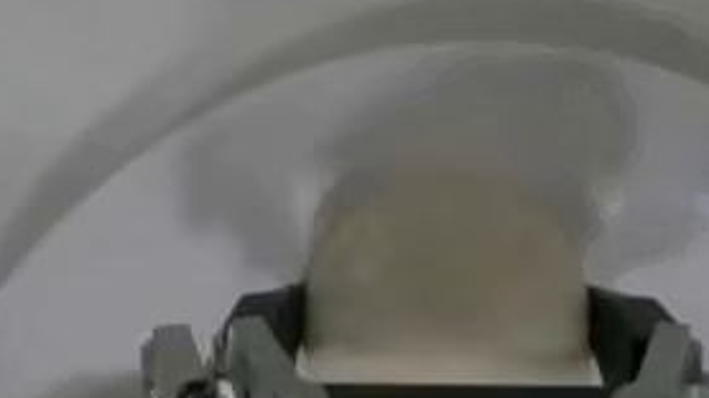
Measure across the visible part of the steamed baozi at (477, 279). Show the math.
True size ≈ 7.7 cm
Edge pixels: (307, 279), (585, 279)
Size in the image = 585 - 307 = 278 px
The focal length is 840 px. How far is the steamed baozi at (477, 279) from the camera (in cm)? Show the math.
Distance from the camera = focal length · true size / size in the image = 840 · 7.7 / 278 = 23.3 cm
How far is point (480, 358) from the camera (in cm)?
21.9
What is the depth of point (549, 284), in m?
0.228
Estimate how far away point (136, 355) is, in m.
0.225
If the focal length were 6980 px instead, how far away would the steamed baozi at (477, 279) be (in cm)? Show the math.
Distance from the camera = focal length · true size / size in the image = 6980 · 7.7 / 278 = 193.3 cm
